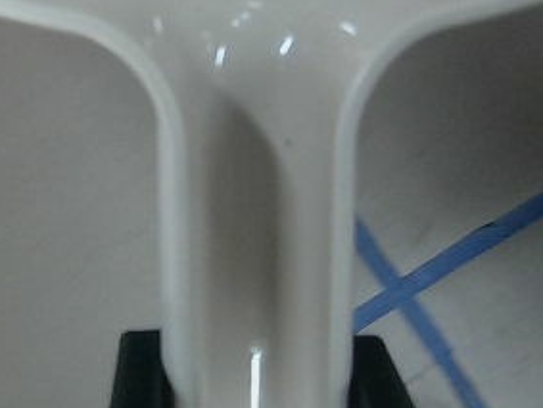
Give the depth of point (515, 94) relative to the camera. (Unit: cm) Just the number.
39.6
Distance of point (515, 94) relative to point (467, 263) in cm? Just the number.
7.8
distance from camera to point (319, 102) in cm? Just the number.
14.8
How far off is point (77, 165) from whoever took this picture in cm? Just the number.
40.9
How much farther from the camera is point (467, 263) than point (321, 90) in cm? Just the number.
26.3
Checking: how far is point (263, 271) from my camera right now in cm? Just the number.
15.2
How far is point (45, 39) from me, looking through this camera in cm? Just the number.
39.4
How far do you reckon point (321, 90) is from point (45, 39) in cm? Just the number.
27.6
